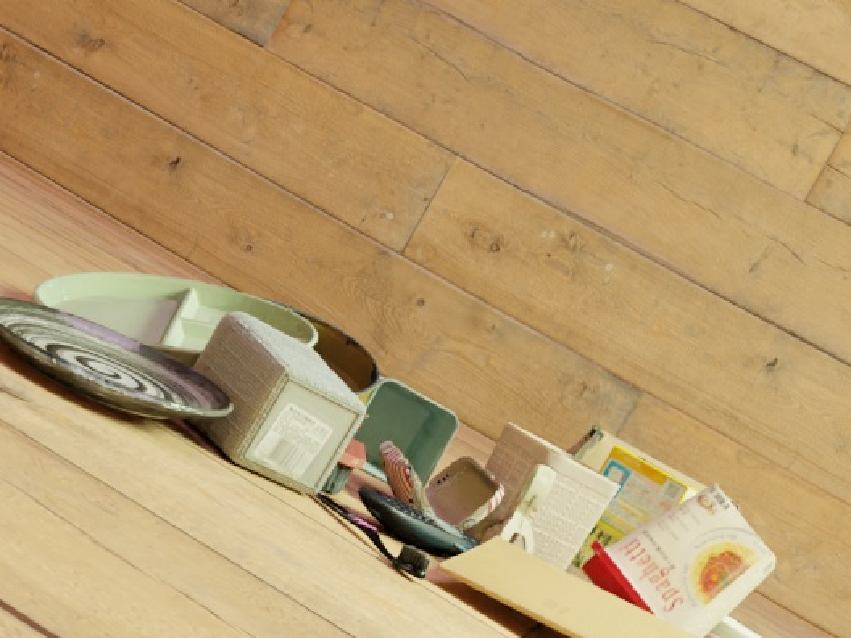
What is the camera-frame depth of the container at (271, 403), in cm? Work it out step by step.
Edges: (195, 360), (347, 445)
Physical size across the view ≈ 12.6 cm
Size in pixels = √((347 - 195)² + (445 - 360)²) = 174 px
Focal length ≈ 1480 px
Distance from the camera = focal length × physical size / size in pixels = 1480 × 12.6 / 174 = 107.2 cm
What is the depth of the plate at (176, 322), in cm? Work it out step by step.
Edges: (35, 288), (315, 347)
Physical size across the view ≈ 23.3 cm
Size in pixels = √((315 - 35)² + (347 - 288)²) = 286 px
Distance from the camera = focal length × physical size / size in pixels = 1480 × 23.3 / 286 = 120.6 cm
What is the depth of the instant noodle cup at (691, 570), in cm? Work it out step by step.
Edges: (611, 594), (726, 493)
Physical size across the view ≈ 12.1 cm
Size in pixels = √((726 - 611)² + (594 - 493)²) = 153 px
Distance from the camera = focal length × physical size / size in pixels = 1480 × 12.1 / 153 = 117.0 cm
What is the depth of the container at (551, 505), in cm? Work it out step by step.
Edges: (486, 463), (598, 522)
Physical size across the view ≈ 11.2 cm
Size in pixels = √((598 - 486)² + (522 - 463)²) = 127 px
Distance from the camera = focal length × physical size / size in pixels = 1480 × 11.2 / 127 = 130.5 cm
